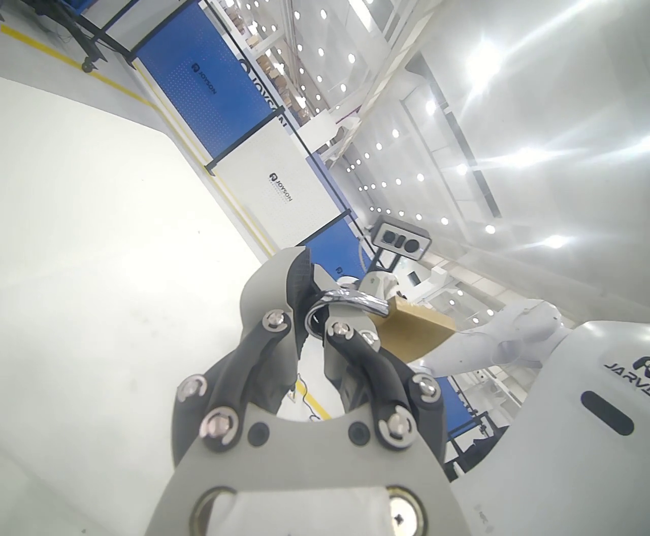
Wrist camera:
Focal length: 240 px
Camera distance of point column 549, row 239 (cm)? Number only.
457.2
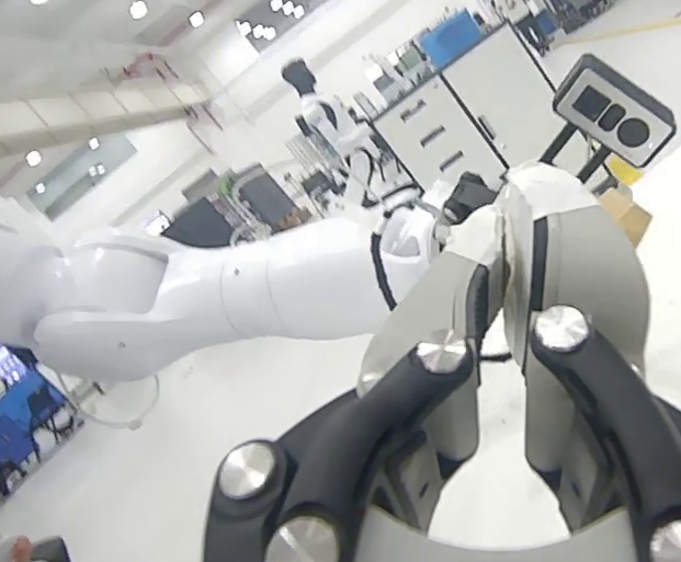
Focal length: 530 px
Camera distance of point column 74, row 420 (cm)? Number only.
667.9
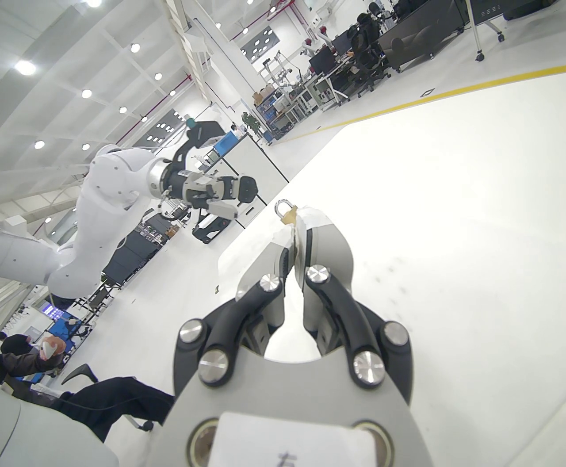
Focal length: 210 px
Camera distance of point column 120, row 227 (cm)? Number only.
39.4
